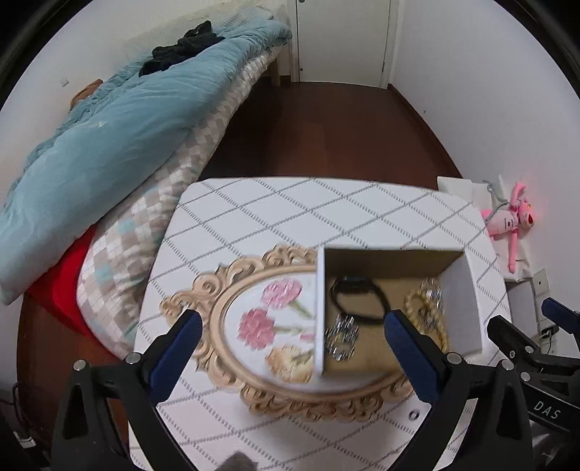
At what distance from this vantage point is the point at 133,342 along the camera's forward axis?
0.828ft

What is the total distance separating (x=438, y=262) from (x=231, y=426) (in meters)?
0.30

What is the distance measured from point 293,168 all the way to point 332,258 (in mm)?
880

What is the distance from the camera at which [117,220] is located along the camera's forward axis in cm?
29.0

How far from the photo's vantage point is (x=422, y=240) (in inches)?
11.32

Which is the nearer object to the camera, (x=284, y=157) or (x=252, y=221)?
(x=252, y=221)

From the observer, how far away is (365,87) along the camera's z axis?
64.23 inches

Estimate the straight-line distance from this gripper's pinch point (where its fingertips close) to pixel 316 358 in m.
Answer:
0.06

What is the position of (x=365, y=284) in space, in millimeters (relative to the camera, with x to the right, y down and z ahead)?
(81, 43, 235)

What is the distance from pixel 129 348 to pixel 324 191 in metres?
0.40

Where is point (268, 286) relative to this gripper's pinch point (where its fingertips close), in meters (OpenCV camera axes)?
(-0.028, 0.014, 0.133)

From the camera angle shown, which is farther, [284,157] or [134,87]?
[284,157]

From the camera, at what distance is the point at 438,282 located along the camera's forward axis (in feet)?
0.82

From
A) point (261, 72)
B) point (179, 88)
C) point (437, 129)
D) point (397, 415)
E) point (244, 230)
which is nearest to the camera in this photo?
point (397, 415)

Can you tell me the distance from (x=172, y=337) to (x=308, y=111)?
62.40 inches

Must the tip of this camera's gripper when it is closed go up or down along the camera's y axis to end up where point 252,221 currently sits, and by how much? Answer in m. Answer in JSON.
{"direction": "up", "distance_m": 0.069}

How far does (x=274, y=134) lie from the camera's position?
117.2 centimetres

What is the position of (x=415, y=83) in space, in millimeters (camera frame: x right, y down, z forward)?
(920, -1212, 1137)

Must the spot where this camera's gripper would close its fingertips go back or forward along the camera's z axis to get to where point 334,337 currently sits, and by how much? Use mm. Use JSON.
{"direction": "forward", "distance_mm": 96}

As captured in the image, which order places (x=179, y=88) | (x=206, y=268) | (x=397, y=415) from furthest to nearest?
(x=179, y=88)
(x=206, y=268)
(x=397, y=415)

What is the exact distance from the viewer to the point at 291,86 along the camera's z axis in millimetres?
1610

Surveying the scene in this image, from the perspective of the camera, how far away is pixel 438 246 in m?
0.28

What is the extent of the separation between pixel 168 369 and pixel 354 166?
3.632 ft

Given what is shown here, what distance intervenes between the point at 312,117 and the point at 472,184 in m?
1.04

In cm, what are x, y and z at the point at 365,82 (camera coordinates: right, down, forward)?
(69.3, -154.6, 159.2)

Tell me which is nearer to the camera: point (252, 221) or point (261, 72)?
point (252, 221)

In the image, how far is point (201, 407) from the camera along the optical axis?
7.41 inches
